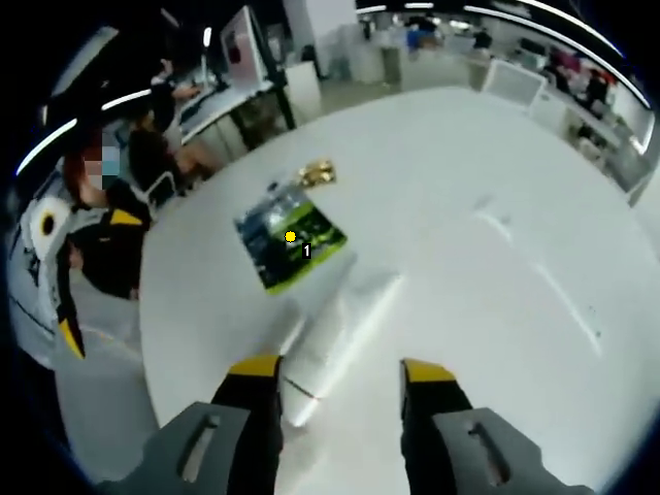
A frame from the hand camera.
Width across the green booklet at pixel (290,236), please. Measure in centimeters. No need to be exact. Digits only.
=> 11
